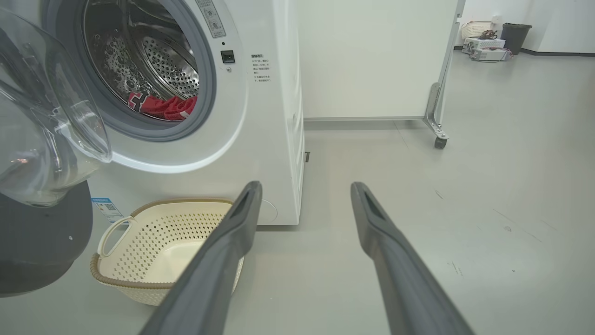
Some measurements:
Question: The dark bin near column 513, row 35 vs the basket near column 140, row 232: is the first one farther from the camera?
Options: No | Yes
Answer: Yes

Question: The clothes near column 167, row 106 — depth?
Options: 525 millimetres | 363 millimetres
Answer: 525 millimetres

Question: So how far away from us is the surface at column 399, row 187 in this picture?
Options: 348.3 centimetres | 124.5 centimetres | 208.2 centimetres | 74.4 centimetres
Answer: 74.4 centimetres

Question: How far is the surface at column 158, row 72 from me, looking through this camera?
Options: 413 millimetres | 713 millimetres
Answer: 713 millimetres

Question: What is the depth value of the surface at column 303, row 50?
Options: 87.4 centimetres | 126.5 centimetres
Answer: 87.4 centimetres

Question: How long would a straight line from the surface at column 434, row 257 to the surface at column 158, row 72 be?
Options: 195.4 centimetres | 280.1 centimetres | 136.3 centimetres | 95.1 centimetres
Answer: 95.1 centimetres

